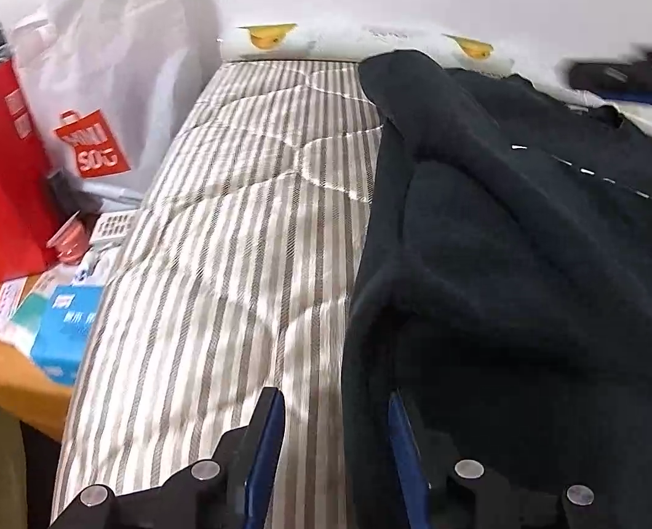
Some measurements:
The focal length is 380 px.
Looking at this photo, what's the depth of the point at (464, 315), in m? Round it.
0.16 m
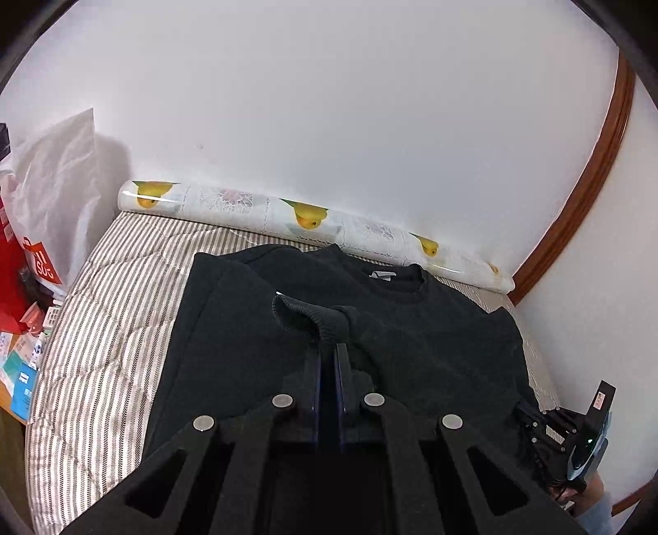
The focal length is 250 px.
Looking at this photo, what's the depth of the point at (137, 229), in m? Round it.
0.28 m
